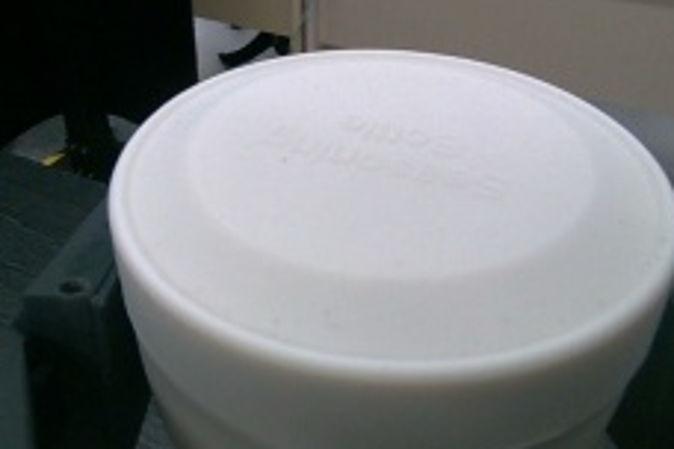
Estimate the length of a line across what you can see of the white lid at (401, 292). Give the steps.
Actual size ≈ 5.3 cm
Opposite edges: (125, 292), (666, 292)
Size in pixels = 666 - 125 = 541 px
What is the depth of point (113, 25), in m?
1.10
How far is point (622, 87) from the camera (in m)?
1.49
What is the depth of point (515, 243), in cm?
6.5
